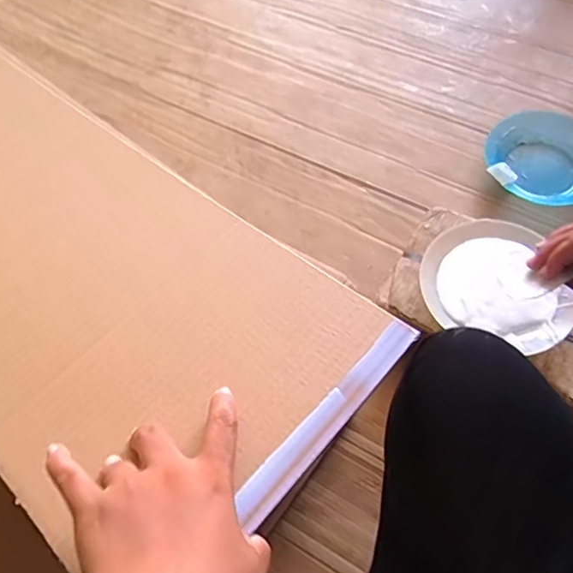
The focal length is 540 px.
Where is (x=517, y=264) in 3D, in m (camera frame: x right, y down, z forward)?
(0.341, -0.033, 0.782)

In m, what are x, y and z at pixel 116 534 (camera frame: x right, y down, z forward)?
(-0.082, 0.121, 0.274)

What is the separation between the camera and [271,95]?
3.644ft

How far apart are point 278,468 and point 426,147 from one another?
0.81m

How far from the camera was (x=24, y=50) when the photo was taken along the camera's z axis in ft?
3.92

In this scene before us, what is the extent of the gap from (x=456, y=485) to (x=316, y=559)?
0.911ft

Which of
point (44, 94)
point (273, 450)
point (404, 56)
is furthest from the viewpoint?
point (404, 56)

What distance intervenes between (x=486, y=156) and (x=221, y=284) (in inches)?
27.84

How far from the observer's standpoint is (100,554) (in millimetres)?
267

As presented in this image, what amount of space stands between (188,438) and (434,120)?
0.88 metres

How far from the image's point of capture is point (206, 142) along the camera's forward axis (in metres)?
1.06

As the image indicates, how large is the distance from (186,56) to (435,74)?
53.5 cm

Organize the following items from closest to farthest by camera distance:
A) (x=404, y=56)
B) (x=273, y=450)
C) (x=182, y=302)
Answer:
1. (x=273, y=450)
2. (x=182, y=302)
3. (x=404, y=56)

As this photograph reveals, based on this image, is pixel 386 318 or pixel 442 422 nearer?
pixel 386 318

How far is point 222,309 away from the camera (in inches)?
17.25

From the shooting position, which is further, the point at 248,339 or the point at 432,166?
the point at 432,166

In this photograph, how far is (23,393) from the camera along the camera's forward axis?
0.42 meters

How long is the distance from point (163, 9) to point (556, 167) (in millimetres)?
930

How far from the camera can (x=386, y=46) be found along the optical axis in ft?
3.76

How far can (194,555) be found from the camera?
26.6 cm

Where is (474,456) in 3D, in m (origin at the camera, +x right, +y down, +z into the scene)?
(0.179, 0.163, 0.514)

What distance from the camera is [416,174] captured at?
0.99 m

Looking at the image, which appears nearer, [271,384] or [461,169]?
[271,384]
